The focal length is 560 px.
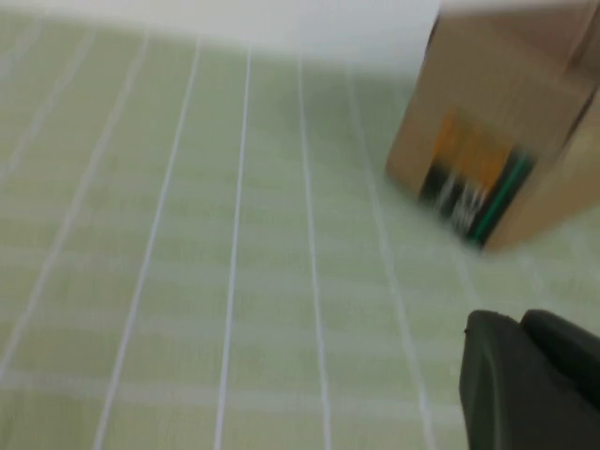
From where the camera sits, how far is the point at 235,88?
1.744 feet

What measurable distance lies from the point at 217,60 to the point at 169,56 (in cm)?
4.7

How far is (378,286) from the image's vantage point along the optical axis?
0.352m

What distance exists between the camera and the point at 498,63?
0.329m

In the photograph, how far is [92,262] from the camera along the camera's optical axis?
1.112 feet

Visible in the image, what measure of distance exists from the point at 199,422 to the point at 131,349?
56mm

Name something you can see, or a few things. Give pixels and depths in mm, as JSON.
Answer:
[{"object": "cardboard box", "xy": [496, 142], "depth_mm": 350}]

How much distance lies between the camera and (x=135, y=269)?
33.9 cm

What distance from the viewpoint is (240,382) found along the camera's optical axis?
28.8cm

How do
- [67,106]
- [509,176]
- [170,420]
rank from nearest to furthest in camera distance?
[170,420] < [509,176] < [67,106]

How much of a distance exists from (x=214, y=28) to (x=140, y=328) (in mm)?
375

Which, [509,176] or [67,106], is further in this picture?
[67,106]

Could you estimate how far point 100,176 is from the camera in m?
0.403

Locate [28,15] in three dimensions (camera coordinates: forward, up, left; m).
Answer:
(0.589, 0.225, 0.276)

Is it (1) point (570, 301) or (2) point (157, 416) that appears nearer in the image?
(2) point (157, 416)

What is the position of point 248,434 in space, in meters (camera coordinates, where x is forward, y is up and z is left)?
(0.267, -0.095, 0.022)

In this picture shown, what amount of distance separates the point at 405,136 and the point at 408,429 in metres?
0.216

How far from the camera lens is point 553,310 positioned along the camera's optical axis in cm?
35.1
